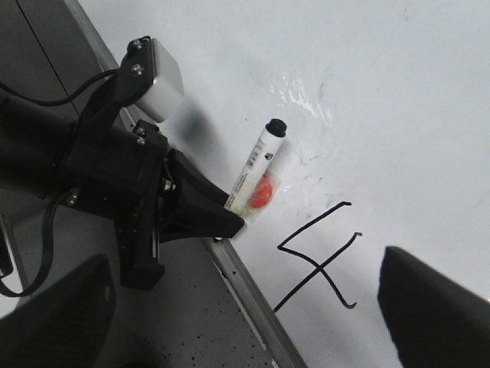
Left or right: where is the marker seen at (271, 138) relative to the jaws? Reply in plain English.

Relative to my fingers, the marker seen at (271, 138) is on my right.

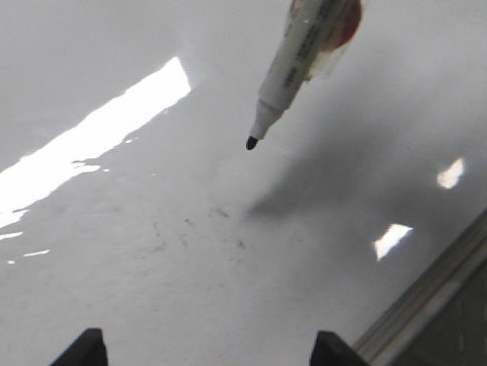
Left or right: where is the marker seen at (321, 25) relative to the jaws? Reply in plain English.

Relative to my fingers, the marker seen at (321, 25) is on my right.

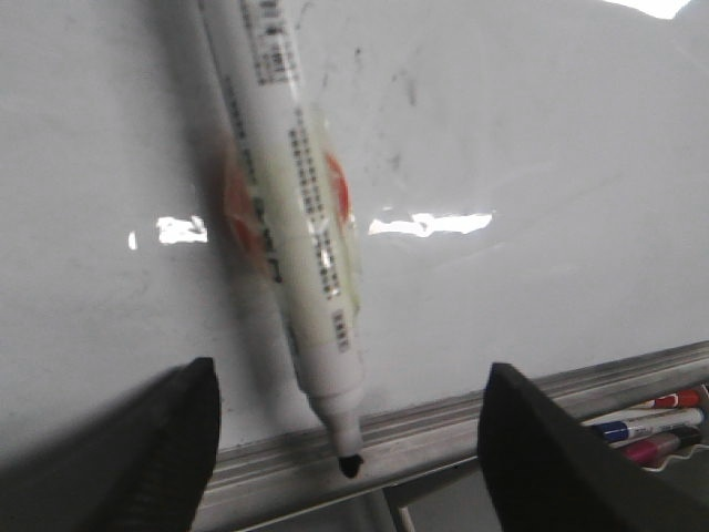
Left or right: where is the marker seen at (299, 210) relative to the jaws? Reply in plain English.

Relative to my fingers, the marker seen at (299, 210) is on my left.

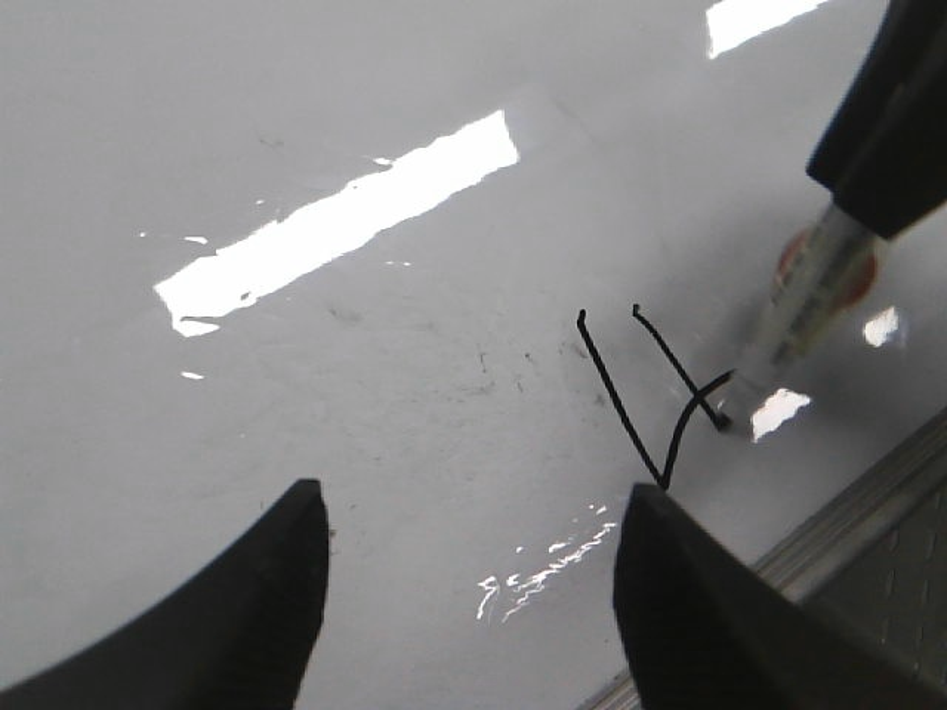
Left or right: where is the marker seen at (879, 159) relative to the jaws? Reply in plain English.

Relative to my fingers, the marker seen at (879, 159) is on my right.

